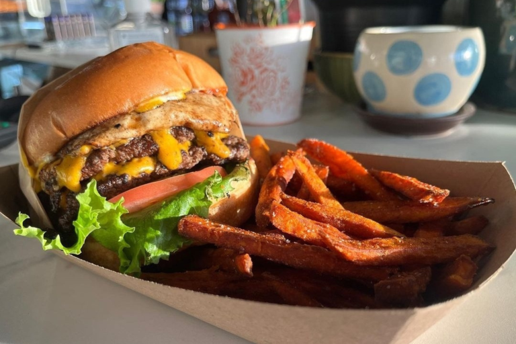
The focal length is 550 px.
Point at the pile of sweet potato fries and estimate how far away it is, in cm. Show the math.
Position in the image: (336, 238)
Edge pixels: (142, 275), (492, 246)
Size in pixels = √((492 − 142)² + (275 − 246)²) = 351 px
True size ≈ 14.5 cm
Depth = focal length × true size ÷ size in pixels = 550 × 14.5 ÷ 351 = 22.7 cm
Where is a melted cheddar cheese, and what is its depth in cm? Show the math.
Position in the image: (132, 166)
Edge pixels: (31, 176), (227, 136)
Size in pixels = √((227 − 31)² + (176 − 136)²) = 200 px
True size ≈ 9.7 cm
Depth = focal length × true size ÷ size in pixels = 550 × 9.7 ÷ 200 = 26.7 cm
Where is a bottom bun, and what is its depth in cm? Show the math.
Position in the image: (218, 213)
Edge pixels: (82, 259), (258, 191)
Size in pixels = √((258 − 82)² + (259 − 191)²) = 189 px
True size ≈ 9.3 cm
Depth = focal length × true size ÷ size in pixels = 550 × 9.3 ÷ 189 = 27.1 cm
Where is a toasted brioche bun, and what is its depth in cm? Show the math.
Position in the image: (107, 95)
Edge pixels: (18, 131), (199, 58)
Size in pixels = √((199 − 18)² + (131 − 58)²) = 195 px
True size ≈ 9.5 cm
Depth = focal length × true size ÷ size in pixels = 550 × 9.5 ÷ 195 = 26.8 cm
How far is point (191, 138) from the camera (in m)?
0.276
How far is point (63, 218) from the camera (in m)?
0.261
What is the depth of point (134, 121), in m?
0.265
